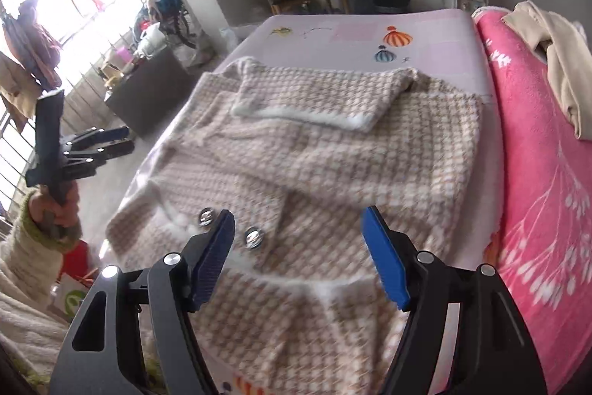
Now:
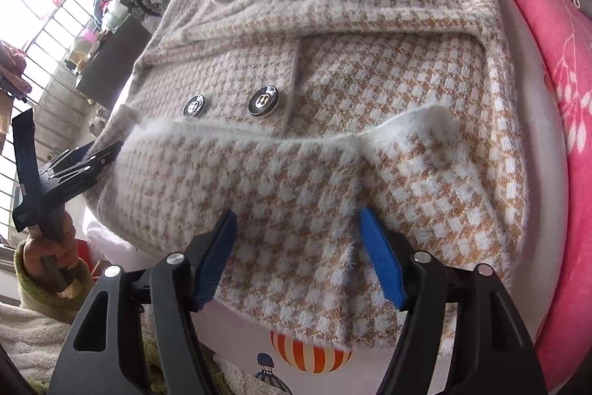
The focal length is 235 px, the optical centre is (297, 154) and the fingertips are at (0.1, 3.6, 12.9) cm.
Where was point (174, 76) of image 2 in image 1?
[194, 173]
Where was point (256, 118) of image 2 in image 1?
[247, 248]
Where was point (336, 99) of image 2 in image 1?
[302, 248]
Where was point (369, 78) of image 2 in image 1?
[330, 236]
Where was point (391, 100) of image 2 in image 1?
[338, 258]
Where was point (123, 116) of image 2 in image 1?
[148, 191]
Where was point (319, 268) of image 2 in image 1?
[265, 348]
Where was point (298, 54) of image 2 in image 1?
[285, 202]
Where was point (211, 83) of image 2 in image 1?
[221, 199]
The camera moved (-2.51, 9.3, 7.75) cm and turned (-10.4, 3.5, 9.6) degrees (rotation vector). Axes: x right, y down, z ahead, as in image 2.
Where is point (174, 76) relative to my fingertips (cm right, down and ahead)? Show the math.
In image 1: (194, 173)
Lens distortion: too large to triangulate
Depth ≈ 24.8 cm
Right of the camera ≈ -15.1 cm
Down from the camera ≈ -9.6 cm
Offset = (right, down, depth) - fingertips = (-15.1, -9.6, 24.8) - (0.1, 3.6, 12.9) = (-15.2, -13.2, 11.9) cm
Would closing now pinch that exact spot? no
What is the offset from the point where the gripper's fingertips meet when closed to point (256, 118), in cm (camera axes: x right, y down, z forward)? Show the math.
In image 1: (247, 248)
Lens distortion: too large to triangulate
Depth ≈ 16.9 cm
Right of the camera = (x - centre x) × depth / focal length = (256 - 297) × 16.9 / 235 = -2.9 cm
Down from the camera = (y - centre y) × depth / focal length = (118 - 154) × 16.9 / 235 = -2.6 cm
Offset = (right, down, depth) - fingertips = (-2.9, -2.6, 16.9) - (0.1, 3.6, 12.9) = (-3.0, -6.2, 4.0) cm
Would closing now pinch that exact spot? no
